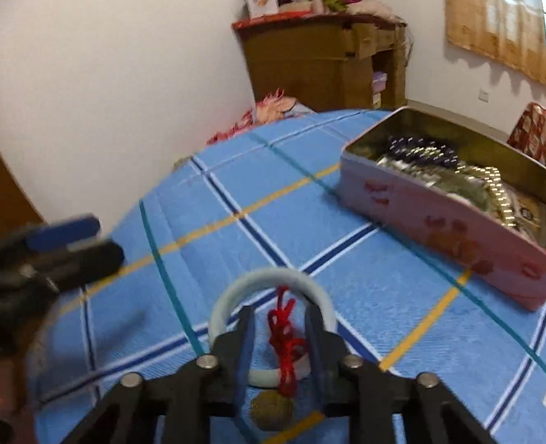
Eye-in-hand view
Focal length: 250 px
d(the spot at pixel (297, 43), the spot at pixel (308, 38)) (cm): 6.7
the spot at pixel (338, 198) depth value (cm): 21.2
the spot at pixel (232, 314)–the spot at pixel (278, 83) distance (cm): 130.7
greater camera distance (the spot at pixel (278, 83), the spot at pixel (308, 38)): spot at pixel (278, 83)
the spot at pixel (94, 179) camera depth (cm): 87.1
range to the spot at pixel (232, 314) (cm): 14.7
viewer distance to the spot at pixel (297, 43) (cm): 95.7
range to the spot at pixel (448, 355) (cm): 10.1
